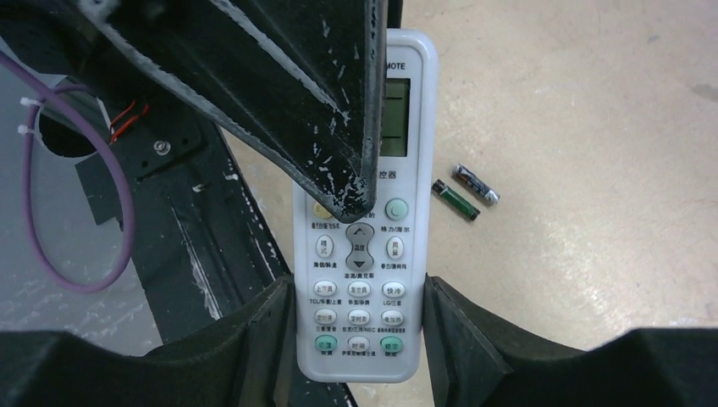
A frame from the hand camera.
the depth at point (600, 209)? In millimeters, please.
about 286 mm
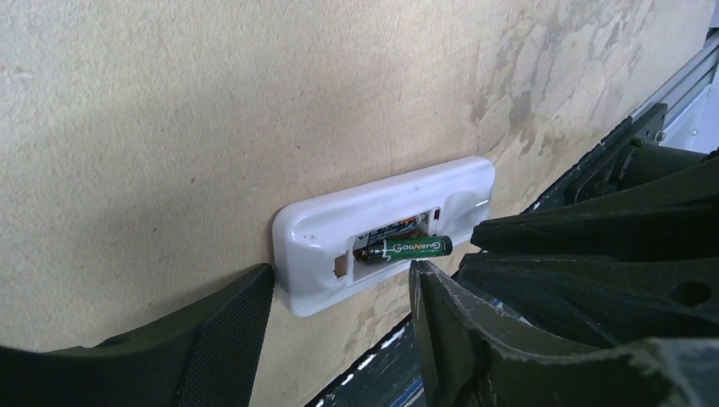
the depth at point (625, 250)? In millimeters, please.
about 142 mm
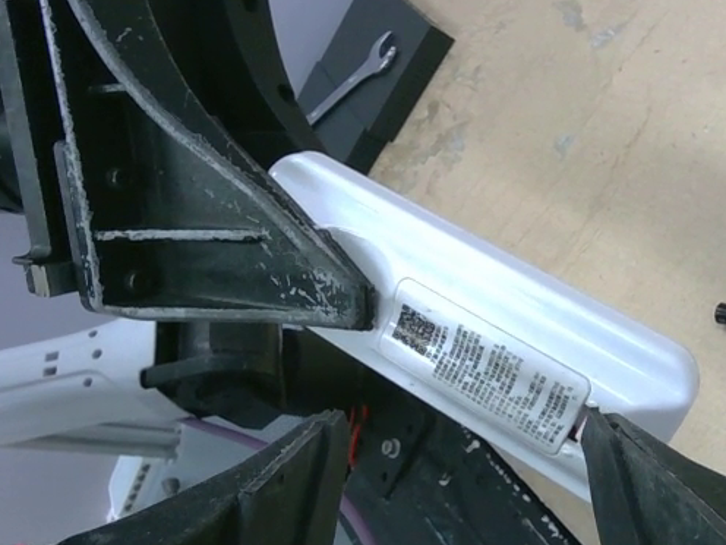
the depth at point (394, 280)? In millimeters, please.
about 166 mm
